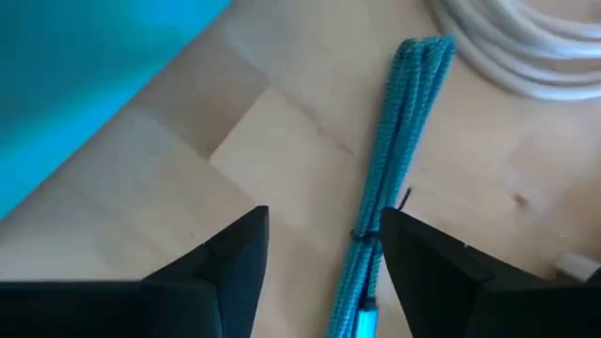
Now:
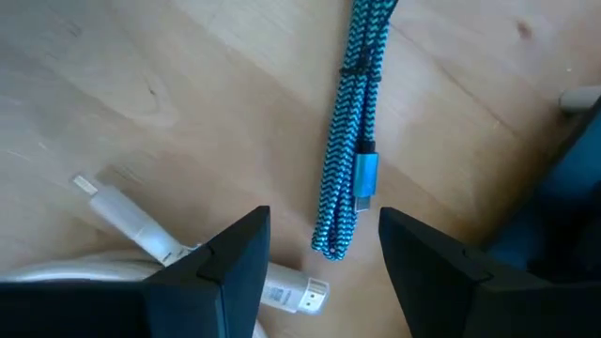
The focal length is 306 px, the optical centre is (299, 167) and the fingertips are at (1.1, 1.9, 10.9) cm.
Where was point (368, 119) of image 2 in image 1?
[371, 282]
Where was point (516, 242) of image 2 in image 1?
out of view
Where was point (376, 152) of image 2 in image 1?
[376, 309]
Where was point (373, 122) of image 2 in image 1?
[375, 284]
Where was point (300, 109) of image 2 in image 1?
[316, 261]
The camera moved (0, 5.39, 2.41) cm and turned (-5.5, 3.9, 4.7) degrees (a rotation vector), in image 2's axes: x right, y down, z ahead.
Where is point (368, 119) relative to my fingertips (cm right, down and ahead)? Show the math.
In image 1: (371, 282)
Lens distortion: small
Without the rotation = (371, 282) rotated by (5.5, -3.9, -4.7) degrees = (355, 243)
Parallax in y = 243 - 119 = 124 px
Pixels from centre = 243 - 167 = 76 px
Depth = (focal length · move down - pixels from centre · move ahead) / parallax = (306 · 5.39 - 76 · 2.41) / 124 = (1649.34 - 183.16) / 124 = 1466.18 / 124 = 11.8 cm
Right of the camera = (x - centre x) · depth / focal length = (368 - 299) · 11.8 / 306 = 2.7 cm
Down from the camera = (y - centre y) · depth / focal length = (119 - 167) · 11.8 / 306 = -1.9 cm
Offset = (right, down, depth) - fingertips = (2.7, -1.9, 11.8) - (1.1, 1.9, 10.9) = (1.6, -3.8, 0.9) cm
Between the fingers? no
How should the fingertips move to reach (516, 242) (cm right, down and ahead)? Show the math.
In image 1: out of view, so can't triangulate
Depth ≈ 13.2 cm
Right of the camera ≈ 9.5 cm
Down from the camera ≈ 3.3 cm
Offset = (right, down, depth) - fingertips = (9.5, 3.3, 13.2) - (1.1, 1.9, 10.9) = (8.4, 1.4, 2.3) cm
Between the fingers? no
